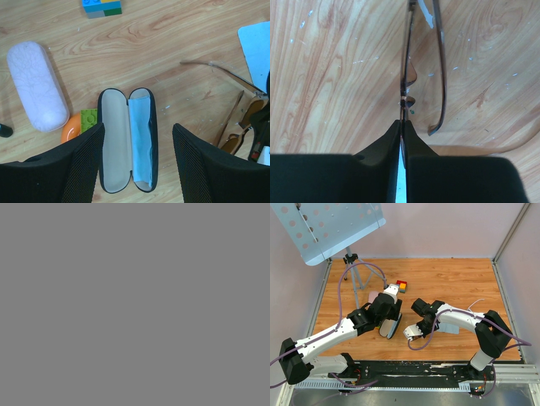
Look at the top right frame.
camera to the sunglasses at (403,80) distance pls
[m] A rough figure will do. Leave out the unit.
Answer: 0.16
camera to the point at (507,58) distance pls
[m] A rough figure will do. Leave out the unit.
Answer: 0.15
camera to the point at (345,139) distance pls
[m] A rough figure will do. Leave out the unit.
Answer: 0.20
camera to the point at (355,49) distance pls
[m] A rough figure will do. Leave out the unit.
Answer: 0.14
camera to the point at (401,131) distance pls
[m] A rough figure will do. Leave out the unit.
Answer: 0.12
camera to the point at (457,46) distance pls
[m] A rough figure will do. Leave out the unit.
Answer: 0.14
